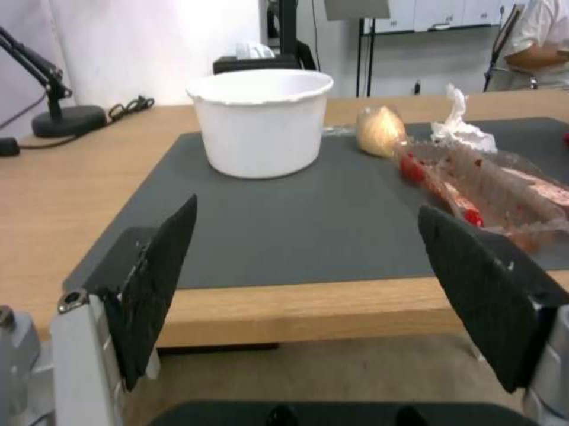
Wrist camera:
Query: The point at <537, 403> — depth?
Result: 2.9 inches
Query: Could you tell me how far apart the point at <537, 403> and the point at <148, 123> really are?
Result: 29.7 inches
Query: How far does the camera sit from the point at <341, 259>?
Result: 11.7 inches
Query: Which has more distance from the camera: the point at <390, 33> or the point at <63, 351>?
Result: The point at <390, 33>
Query: is the camera less than 200 inches away from the point at <464, 30>
Result: Yes
Query: Please tell me whether the point at <380, 126> or the point at <148, 123> is farther from the camera.
Result: The point at <148, 123>
Query: distance the point at <341, 259> and the point at <63, 351>
Result: 10.1 inches
